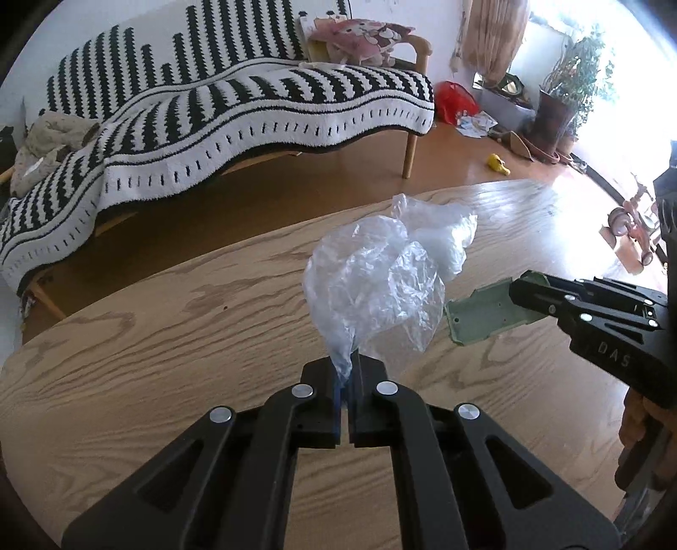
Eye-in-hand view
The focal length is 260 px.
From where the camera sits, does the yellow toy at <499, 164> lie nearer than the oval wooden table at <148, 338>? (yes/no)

No

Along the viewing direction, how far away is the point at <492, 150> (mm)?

1539 mm, roughly.

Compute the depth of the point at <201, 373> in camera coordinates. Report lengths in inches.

7.0 in, roughly.

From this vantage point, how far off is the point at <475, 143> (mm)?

It's roughly 1567 mm from the lens.

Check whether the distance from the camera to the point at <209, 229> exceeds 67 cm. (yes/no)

Yes

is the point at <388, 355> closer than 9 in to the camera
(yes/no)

Yes

